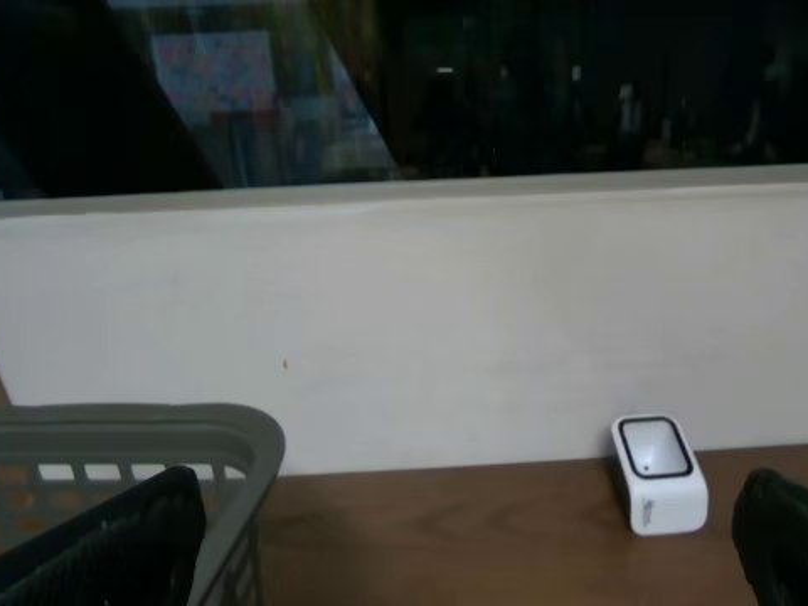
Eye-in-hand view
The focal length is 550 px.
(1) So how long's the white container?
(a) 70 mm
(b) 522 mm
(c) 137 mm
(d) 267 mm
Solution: c
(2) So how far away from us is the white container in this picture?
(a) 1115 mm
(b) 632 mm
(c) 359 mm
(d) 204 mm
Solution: b
